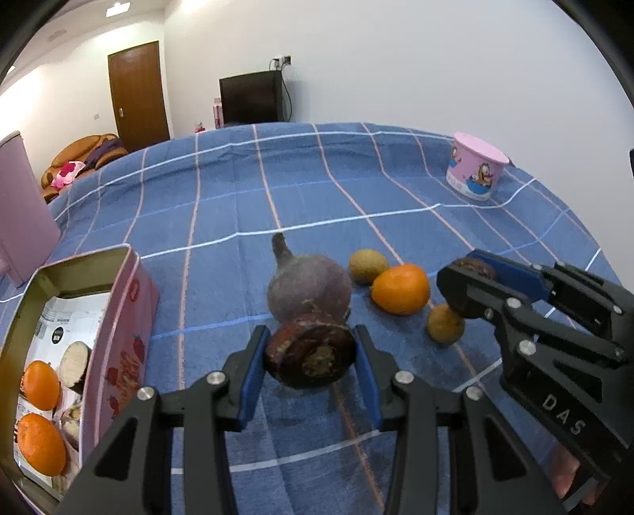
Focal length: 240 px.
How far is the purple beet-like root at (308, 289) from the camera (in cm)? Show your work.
Physical span ≈ 4.5 cm
Opposite edges: (268, 284), (350, 296)
Apparent span = √((350 − 268)² + (296 − 284)²) = 83 px
Distance from the camera = focal length × physical span / apparent span = 240 × 4.5 / 83 = 13.0 cm
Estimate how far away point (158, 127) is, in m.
2.951
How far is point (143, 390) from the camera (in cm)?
6.4
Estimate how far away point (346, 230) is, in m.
0.228
